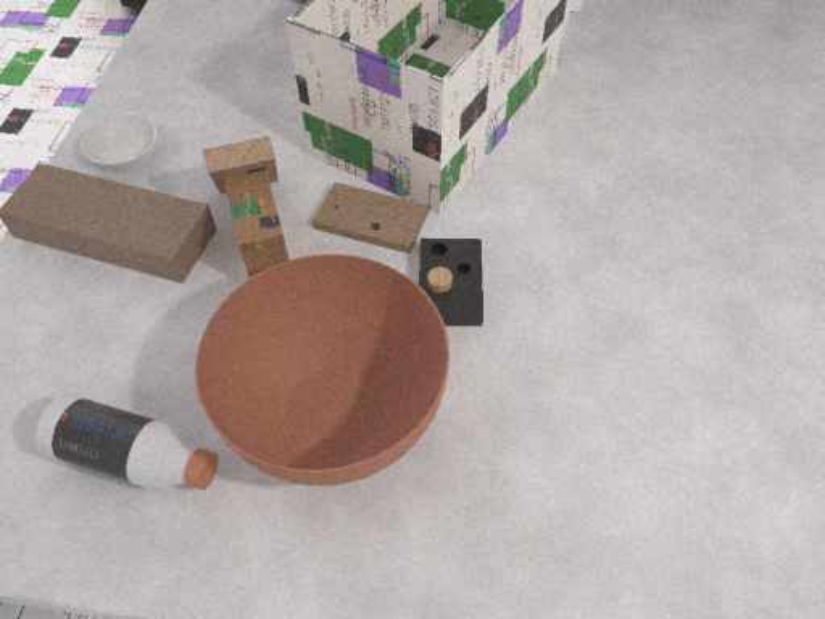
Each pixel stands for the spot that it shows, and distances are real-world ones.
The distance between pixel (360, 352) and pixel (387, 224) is 15.1 cm.
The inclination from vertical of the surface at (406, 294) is 7°.
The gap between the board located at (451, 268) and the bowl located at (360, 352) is 3.8 cm.
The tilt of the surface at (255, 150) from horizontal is 35°.
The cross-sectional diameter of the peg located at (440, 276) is 2.3 cm.
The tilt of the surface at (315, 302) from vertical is 27°.
